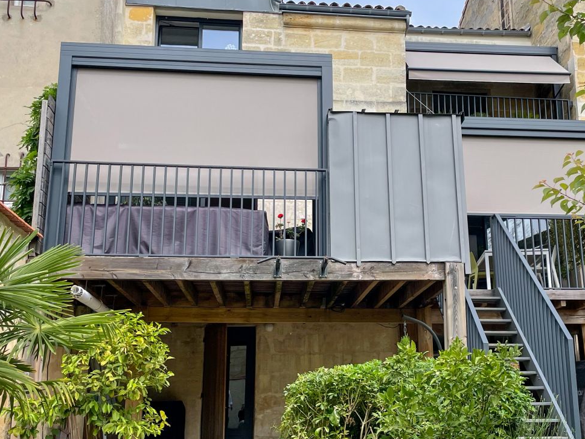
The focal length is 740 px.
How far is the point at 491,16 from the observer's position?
15.8 metres

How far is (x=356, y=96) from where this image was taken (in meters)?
11.8

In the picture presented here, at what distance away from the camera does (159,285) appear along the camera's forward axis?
8445mm

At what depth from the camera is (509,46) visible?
12676 millimetres

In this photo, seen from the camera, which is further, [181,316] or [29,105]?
[29,105]

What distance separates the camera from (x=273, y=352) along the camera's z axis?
10257mm

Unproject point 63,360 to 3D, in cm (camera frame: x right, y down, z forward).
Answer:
(-177, 109, 595)

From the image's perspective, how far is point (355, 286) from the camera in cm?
834

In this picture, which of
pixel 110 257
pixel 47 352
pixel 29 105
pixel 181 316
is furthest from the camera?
pixel 29 105

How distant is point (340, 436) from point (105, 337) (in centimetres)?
180

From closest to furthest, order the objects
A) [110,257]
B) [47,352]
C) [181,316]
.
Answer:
[47,352], [110,257], [181,316]

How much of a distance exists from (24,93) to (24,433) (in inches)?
278

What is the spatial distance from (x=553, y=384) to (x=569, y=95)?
6155 mm

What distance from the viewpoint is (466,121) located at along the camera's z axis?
976cm

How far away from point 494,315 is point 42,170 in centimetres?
524

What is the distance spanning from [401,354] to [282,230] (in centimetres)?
375

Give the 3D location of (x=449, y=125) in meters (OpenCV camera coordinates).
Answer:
(1.69, -1.01, 7.84)

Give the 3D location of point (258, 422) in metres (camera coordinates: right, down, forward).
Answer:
(-0.45, 2.74, 10.10)

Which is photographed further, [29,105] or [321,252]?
[29,105]

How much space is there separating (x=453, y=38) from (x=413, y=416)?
1043 cm

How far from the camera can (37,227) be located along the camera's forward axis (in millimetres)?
7425

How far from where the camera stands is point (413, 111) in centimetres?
1226
